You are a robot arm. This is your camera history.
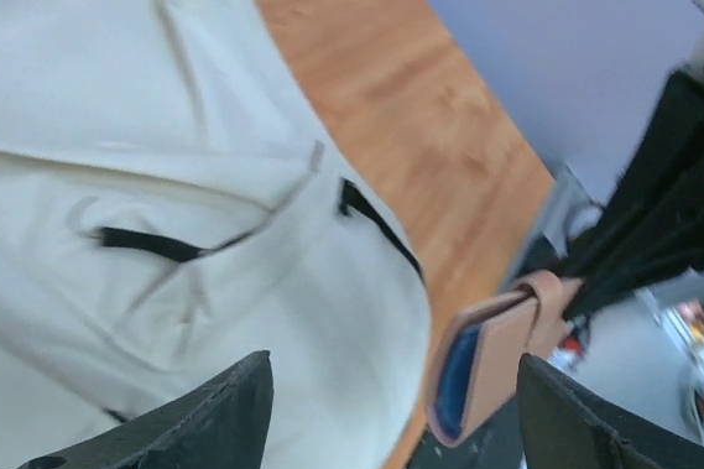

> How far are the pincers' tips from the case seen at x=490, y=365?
~111 millimetres
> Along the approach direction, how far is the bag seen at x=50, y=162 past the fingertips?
~128 millimetres
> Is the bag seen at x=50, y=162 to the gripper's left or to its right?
Left
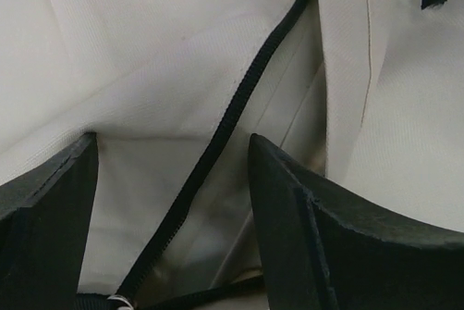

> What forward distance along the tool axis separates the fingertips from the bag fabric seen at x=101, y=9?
~57 millimetres
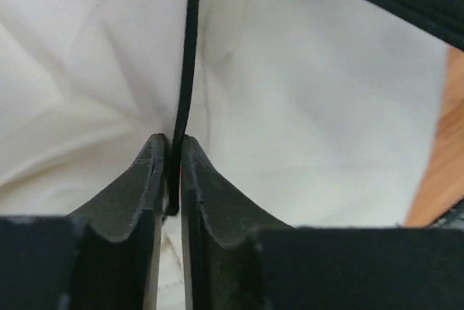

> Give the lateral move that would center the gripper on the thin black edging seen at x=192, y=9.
10 millimetres right
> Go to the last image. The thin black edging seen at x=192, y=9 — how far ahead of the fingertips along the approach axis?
~93 millimetres
